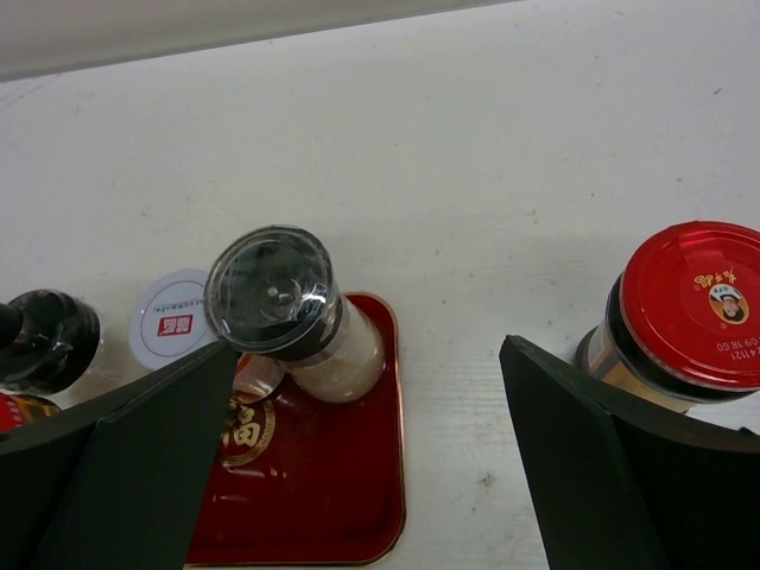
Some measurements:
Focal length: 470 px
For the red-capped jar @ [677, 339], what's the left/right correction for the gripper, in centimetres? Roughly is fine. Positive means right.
11
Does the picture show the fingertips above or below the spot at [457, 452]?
Above.
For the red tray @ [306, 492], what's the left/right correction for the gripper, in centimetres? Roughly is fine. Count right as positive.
-4
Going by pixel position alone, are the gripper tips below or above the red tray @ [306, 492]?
Above.
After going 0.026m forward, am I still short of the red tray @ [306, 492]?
No.
